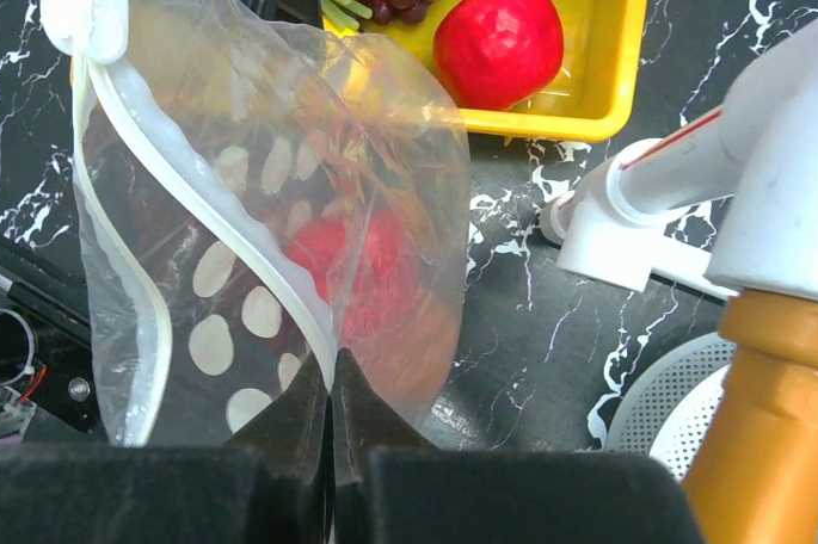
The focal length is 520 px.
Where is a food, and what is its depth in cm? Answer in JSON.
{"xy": [498, 36], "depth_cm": 30.1}
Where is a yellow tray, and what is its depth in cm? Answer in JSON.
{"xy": [612, 23], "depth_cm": 31.7}
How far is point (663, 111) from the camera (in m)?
0.355
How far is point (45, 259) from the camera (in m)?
0.446
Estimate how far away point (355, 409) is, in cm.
9.6
